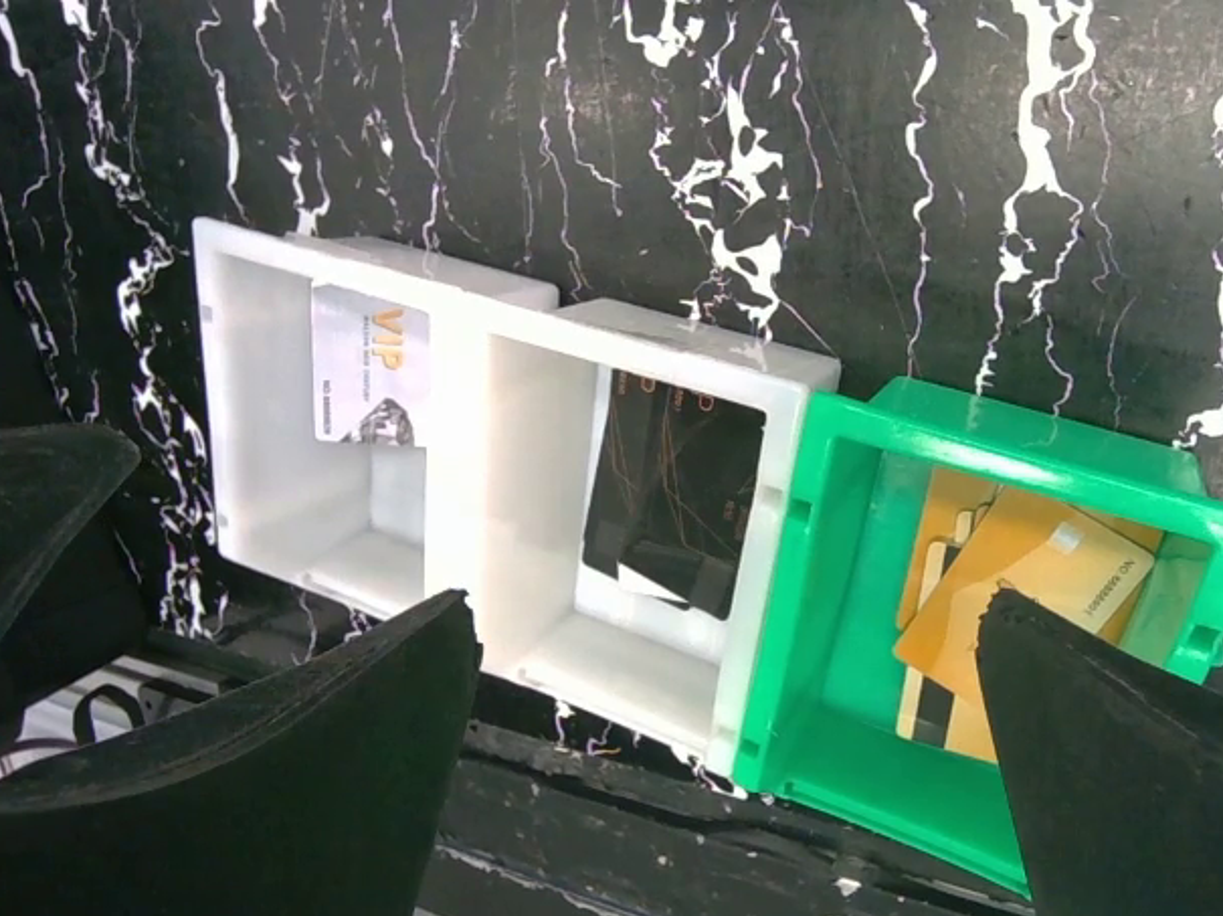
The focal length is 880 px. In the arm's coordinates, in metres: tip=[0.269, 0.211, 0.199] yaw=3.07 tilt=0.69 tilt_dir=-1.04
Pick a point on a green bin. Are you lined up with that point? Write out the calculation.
Green bin: at (825, 757)
Going straight down, the gripper lands at: (885, 455)
Offset right in the picture ≈ -0.031 m
Offset up in the picture ≈ -0.141 m
Picture right, in the arm's axes = (cos(yaw), sin(yaw)) = (cos(3.07), sin(3.07)) = (-0.997, 0.072)
Picture up, in the arm's axes = (-sin(yaw), cos(yaw)) = (-0.072, -0.997)
Move = offset right × picture right + offset up × picture up = -0.031 × (-0.997, 0.072) + (-0.141) × (-0.072, -0.997) = (0.041, 0.138) m
New position = tip + move = (0.269, 0.211) + (0.041, 0.138) = (0.310, 0.349) m
Distance to move = √(0.041² + 0.138²) = 0.144 m
Lined up (within 0.02 m)? 0.144 ≥ 0.02, so no
